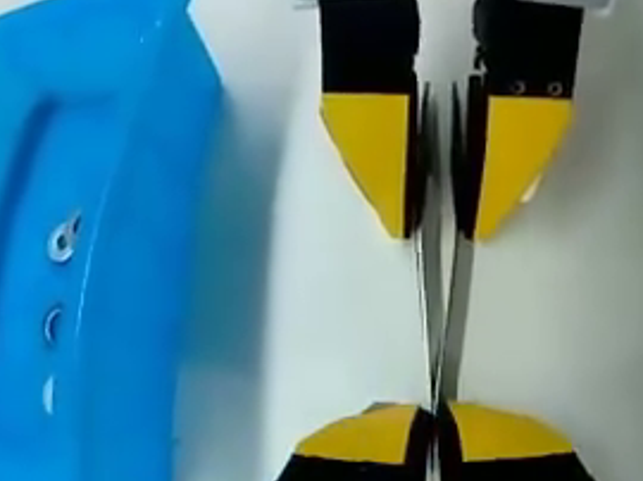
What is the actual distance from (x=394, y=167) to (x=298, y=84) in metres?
0.07

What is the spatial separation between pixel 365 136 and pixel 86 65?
5.26 inches

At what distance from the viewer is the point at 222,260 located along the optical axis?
6.20 inches

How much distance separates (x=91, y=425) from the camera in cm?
10.2

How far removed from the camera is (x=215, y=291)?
0.15m

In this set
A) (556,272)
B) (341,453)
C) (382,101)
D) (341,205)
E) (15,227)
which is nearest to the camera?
(341,453)

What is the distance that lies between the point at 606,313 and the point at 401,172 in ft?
0.23

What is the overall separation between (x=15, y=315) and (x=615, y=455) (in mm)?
204

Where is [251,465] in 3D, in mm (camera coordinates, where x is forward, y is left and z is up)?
(132, 22, -63)

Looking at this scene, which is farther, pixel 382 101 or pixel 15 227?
pixel 15 227

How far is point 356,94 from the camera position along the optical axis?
110 millimetres

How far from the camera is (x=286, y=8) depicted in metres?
0.20

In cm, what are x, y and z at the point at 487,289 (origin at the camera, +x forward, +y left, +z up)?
(13.4, -4.5, -1.4)

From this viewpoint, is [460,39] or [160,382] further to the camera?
[460,39]

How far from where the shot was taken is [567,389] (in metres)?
0.12

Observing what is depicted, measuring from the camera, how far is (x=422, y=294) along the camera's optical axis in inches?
5.45

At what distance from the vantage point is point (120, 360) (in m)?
0.12

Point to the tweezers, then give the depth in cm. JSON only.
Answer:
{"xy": [441, 296], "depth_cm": 13.7}
